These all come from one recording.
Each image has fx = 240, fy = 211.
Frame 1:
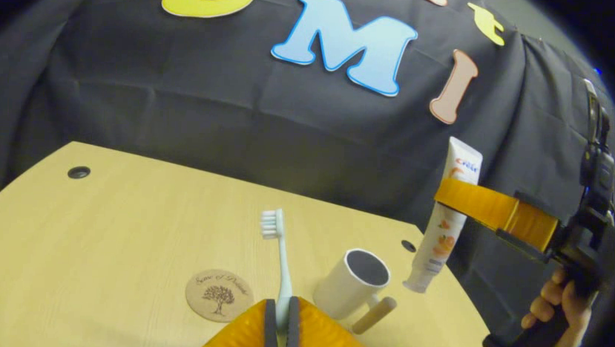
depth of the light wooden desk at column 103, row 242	0.244 m
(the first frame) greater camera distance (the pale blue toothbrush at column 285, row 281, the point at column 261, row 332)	The pale blue toothbrush at column 285, row 281
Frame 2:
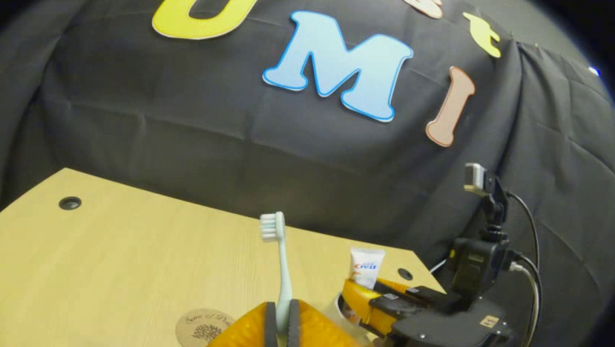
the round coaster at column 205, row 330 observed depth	0.233 m
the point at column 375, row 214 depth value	0.827 m
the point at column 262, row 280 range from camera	0.385 m
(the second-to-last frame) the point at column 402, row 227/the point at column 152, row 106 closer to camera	The point at column 152, row 106
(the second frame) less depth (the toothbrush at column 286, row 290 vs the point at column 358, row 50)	The toothbrush at column 286, row 290
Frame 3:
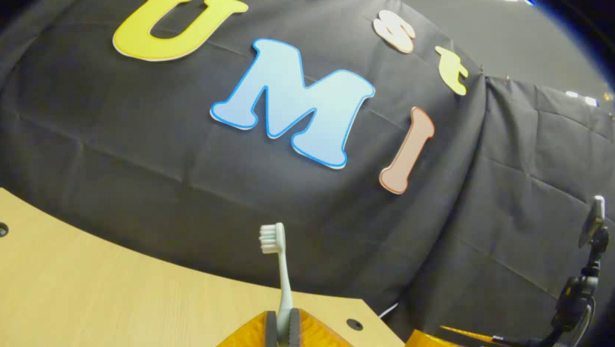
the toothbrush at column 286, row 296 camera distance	0.131 m
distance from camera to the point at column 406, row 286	0.917 m
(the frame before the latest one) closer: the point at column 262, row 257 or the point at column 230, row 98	The point at column 262, row 257
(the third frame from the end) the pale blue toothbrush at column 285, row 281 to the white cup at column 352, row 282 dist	0.173 m
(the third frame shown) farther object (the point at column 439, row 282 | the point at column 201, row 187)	The point at column 439, row 282
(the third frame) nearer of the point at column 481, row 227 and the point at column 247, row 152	The point at column 247, row 152
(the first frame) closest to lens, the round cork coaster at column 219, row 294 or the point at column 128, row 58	The round cork coaster at column 219, row 294
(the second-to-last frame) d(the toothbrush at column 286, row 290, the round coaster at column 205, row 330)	0.222 m
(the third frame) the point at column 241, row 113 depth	0.629 m
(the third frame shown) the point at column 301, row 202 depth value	0.709 m
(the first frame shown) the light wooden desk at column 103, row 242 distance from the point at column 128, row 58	0.645 m
